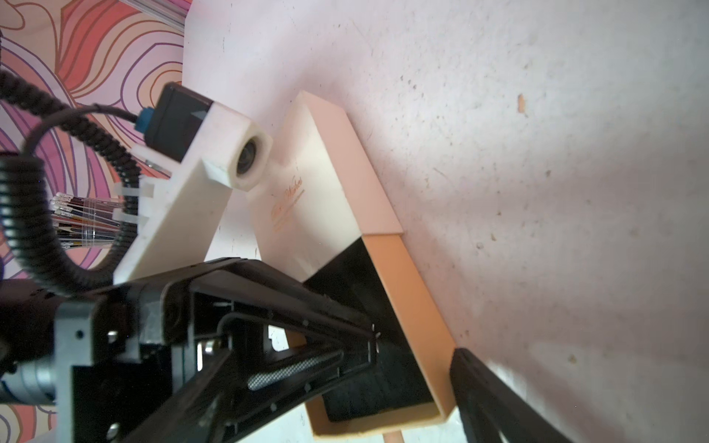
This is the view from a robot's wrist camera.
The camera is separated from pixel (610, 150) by 0.082 meters.
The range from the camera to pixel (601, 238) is 0.083 meters.
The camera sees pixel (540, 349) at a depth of 0.094 meters.
